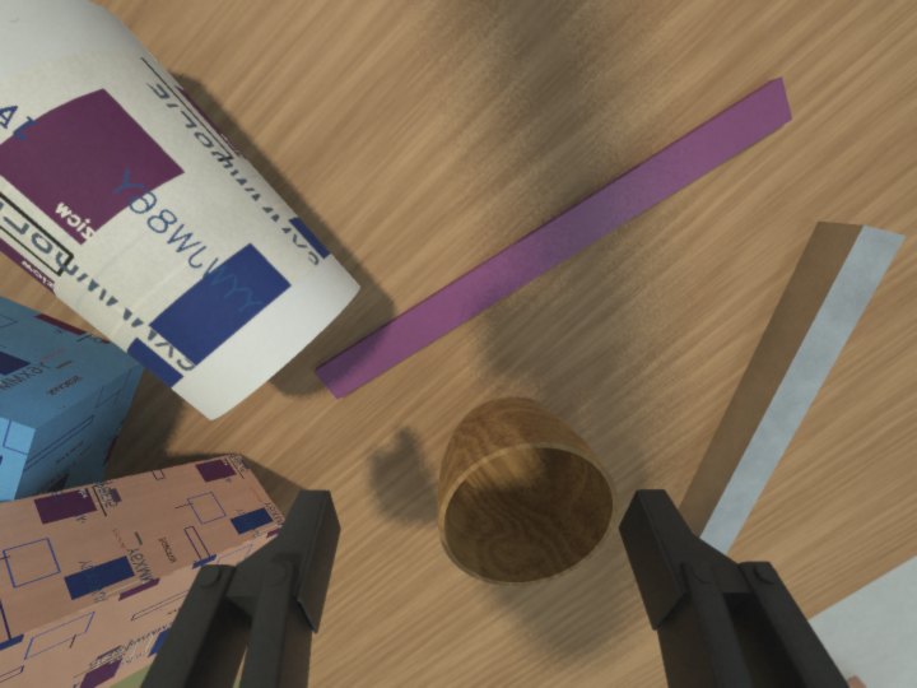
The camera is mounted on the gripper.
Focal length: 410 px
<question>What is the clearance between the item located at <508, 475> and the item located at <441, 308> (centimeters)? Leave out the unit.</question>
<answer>3.8</answer>
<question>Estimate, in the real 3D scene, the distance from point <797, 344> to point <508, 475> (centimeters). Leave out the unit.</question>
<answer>14.7</answer>
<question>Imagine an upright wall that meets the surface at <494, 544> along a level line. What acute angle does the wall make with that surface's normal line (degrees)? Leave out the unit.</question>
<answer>84</answer>
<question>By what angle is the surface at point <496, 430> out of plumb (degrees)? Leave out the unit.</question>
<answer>4</answer>
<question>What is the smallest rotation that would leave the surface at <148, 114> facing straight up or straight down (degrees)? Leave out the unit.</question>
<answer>57</answer>
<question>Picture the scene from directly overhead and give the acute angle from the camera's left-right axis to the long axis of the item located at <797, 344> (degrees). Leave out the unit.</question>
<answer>78</answer>
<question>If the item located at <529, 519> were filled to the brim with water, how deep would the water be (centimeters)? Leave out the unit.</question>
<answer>4.6</answer>
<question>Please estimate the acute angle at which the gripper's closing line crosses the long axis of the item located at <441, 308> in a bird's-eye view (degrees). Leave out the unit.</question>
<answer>32</answer>
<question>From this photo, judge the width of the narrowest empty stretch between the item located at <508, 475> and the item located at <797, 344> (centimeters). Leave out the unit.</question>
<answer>8.0</answer>
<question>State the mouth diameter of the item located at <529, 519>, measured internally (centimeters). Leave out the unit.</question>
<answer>6.8</answer>
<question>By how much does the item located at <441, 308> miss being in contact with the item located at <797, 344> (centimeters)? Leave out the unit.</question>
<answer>5.0</answer>
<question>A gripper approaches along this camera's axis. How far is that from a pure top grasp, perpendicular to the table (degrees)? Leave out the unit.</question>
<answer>22</answer>
